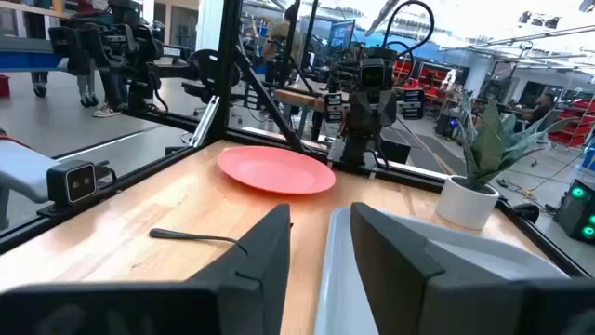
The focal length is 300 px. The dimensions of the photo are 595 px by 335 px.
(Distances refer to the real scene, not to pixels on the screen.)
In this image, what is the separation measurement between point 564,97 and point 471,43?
1.446 m

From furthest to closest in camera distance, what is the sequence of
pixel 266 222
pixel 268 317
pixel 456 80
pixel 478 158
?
pixel 456 80 → pixel 478 158 → pixel 266 222 → pixel 268 317

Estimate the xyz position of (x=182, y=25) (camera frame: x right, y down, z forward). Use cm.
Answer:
(-159.8, -198.1, 415.3)

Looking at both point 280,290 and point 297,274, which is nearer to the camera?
point 280,290

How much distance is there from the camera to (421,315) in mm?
62

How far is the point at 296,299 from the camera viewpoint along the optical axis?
0.317 meters

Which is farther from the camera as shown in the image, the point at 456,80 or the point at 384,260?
the point at 456,80

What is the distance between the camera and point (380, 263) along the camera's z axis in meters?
0.081

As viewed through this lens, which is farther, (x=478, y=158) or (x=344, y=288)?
(x=478, y=158)

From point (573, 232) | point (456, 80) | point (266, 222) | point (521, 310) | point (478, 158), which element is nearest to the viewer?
point (521, 310)

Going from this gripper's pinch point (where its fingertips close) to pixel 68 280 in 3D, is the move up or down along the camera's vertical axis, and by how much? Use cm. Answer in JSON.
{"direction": "down", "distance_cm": 8.5}

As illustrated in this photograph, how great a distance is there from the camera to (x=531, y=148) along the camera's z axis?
522 mm

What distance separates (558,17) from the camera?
3968mm

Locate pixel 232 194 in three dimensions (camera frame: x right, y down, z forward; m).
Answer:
(-0.108, 0.044, 0.501)

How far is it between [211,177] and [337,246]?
0.265 meters

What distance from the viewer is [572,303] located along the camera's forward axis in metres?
0.035

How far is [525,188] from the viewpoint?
335.9cm

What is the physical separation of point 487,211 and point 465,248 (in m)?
0.122

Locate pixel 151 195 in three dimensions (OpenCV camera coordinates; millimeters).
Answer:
(-217, 40, 444)

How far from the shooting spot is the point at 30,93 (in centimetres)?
343.9

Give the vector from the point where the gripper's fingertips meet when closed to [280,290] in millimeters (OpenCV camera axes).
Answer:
(-15, 14, -30)

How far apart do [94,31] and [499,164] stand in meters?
0.890

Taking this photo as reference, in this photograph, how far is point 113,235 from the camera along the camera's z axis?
0.345 metres

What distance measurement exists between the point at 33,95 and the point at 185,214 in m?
4.221

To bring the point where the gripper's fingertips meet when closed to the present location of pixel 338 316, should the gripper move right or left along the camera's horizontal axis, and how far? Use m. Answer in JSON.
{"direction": "right", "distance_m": 0.031}

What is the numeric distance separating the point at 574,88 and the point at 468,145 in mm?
5025

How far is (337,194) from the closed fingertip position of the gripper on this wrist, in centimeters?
48.7
